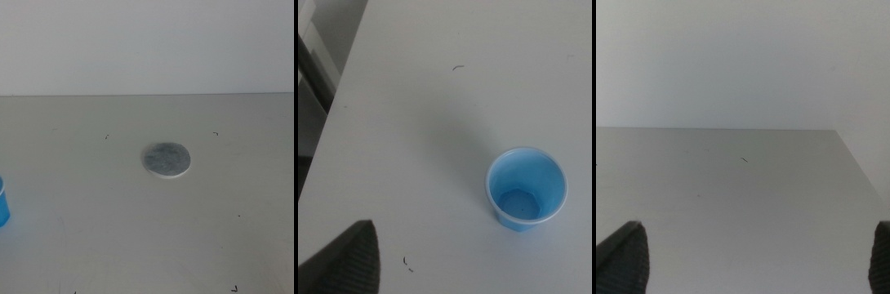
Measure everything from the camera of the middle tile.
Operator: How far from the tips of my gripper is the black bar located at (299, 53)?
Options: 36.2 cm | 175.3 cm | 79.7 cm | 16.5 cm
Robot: 36.2 cm
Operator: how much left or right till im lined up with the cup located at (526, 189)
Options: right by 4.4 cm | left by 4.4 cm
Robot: right by 4.4 cm
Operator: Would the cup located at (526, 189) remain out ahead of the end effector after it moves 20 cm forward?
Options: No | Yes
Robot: Yes
